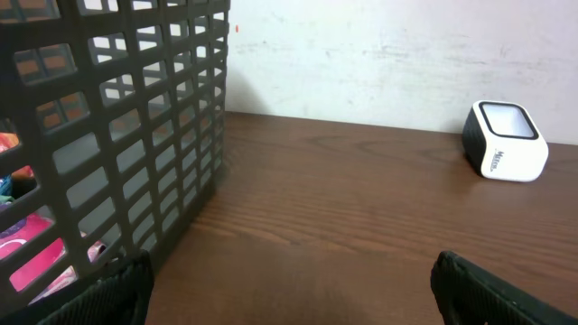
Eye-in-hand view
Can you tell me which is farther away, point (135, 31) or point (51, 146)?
Point (135, 31) is the farther one.

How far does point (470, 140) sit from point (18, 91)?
Best guess: 558 mm.

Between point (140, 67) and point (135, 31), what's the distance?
Straight line: 21 mm.

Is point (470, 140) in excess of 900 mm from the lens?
no

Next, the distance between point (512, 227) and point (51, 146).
They're about 454 mm apart.

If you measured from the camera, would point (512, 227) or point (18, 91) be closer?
Point (18, 91), by the look of it.

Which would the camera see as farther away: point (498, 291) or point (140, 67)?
Point (140, 67) is farther.

